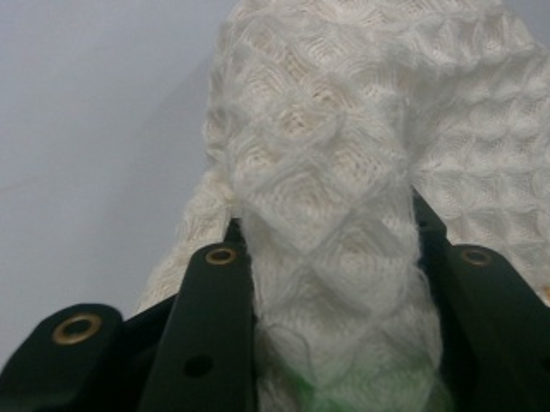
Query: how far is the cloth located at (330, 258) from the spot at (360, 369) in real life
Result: 20 mm
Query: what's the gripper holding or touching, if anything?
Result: it seems to be holding a bunched-up part of a white waffle-textured cloth between its dark fingers.
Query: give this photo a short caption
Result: white waffle-textured cloth up close
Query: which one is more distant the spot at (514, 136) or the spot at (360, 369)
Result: the spot at (514, 136)
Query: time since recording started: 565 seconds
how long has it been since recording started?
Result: 565 seconds
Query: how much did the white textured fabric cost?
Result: can't tell from the photo
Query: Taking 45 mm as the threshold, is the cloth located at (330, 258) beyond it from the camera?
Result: yes
